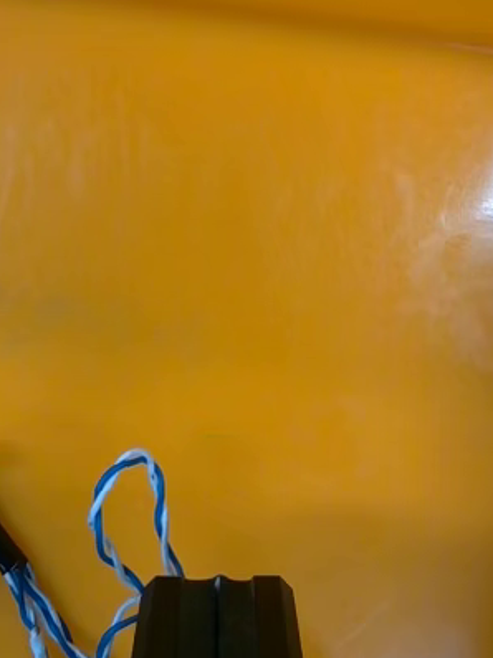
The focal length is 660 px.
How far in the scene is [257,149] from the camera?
0.422 feet

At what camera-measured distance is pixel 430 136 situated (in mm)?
131

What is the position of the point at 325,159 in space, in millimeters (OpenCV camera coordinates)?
(16, -34, 130)

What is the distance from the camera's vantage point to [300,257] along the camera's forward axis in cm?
13.3

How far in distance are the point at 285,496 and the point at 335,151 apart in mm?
73

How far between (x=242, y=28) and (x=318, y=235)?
43mm

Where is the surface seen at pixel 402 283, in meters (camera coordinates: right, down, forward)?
(0.032, -0.010, 0.136)

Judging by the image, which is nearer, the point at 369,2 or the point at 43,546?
the point at 369,2

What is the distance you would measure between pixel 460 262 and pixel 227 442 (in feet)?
0.201

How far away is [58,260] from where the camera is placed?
0.130 metres

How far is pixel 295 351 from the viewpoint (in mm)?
136

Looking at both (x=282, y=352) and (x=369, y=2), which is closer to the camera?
(x=369, y=2)

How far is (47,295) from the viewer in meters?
0.131

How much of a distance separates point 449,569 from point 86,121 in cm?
12.2

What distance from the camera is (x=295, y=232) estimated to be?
0.132m

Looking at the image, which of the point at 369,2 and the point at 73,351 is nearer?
the point at 369,2

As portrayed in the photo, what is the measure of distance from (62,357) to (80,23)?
6.7 cm

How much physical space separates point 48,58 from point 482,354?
0.351ft

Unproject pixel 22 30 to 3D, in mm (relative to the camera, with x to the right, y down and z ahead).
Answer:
(-44, -58, 121)

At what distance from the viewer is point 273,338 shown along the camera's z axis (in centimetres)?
13.6

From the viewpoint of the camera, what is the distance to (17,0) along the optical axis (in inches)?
4.73
